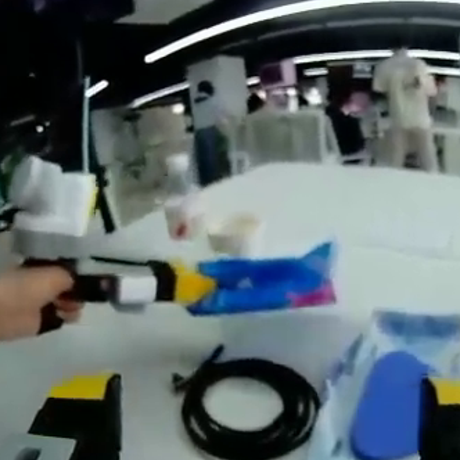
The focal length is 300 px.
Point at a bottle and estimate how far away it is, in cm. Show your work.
Pixel: (184, 215)
Endpoints: (183, 154), (183, 239)
Span in pixels = 239 - 154 = 85 px
Actual span ≈ 11.7 cm
Depth = focal length * actual span / span in pixels = 300 * 11.7 / 85 = 41.3 cm
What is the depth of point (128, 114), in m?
5.056
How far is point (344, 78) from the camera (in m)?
2.795
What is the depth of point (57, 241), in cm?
17.3
